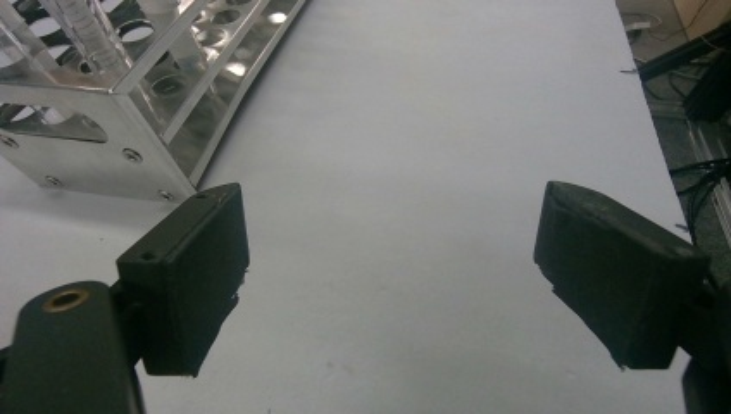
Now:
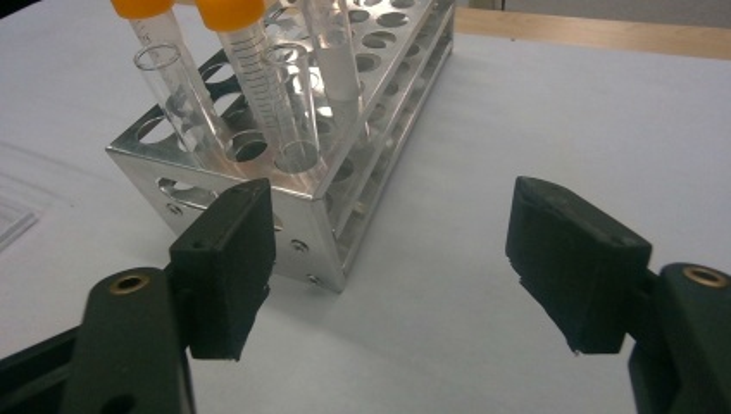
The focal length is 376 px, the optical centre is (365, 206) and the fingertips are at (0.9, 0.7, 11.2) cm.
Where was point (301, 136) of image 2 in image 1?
[111, 45]
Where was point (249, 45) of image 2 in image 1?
out of view
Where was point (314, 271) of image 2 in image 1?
[160, 184]
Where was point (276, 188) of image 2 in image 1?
[78, 88]
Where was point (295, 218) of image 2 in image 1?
[110, 120]
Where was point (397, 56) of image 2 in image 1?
out of view
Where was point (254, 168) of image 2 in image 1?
[62, 74]
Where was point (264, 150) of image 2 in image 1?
[73, 59]
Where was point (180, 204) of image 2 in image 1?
[13, 134]
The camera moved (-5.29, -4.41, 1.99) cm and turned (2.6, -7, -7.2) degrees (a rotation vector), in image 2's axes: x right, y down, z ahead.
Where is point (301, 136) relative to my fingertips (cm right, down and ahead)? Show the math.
In image 1: (111, 45)
Lens distortion: small
Without the rotation = (111, 45) rotated by (-2.6, 7, 7.2) degrees = (196, 50)
Shift in x = 196 - 301 = -105 px
Pixels from centre = 196 - 365 = -169 px
Depth = (focal length * move right - pixels from centre * move ahead) / shift = (376 * (-5.29) - (-169) * 1.99) / (-105) = (-1989.04 - (-336.31)) / (-105) = -1652.73 / (-105) = 15.7 cm
Right of the camera = (x - centre x) * depth / focal length = (301 - 365) * 15.7 / 376 = -2.7 cm
Down from the camera = (y - centre y) * depth / focal length = (136 - 206) * 15.7 / 376 = -2.9 cm
Offset = (right, down, depth) - fingertips = (-2.7, -2.9, 15.7) - (0.9, 0.7, 11.2) = (-3.6, -3.6, 4.5) cm
Between the fingers? no
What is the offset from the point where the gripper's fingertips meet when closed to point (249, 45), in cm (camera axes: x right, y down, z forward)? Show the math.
In image 1: out of view, so can't triangulate
Estimated depth: about 12.8 cm
Right of the camera = (x - centre x) * depth / focal length = (249 - 365) * 12.8 / 376 = -3.9 cm
Down from the camera = (y - centre y) * depth / focal length = (45 - 206) * 12.8 / 376 = -5.5 cm
Offset = (right, down, depth) - fingertips = (-3.9, -5.5, 12.8) - (0.9, 0.7, 11.2) = (-4.8, -6.2, 1.6) cm
Between the fingers? no
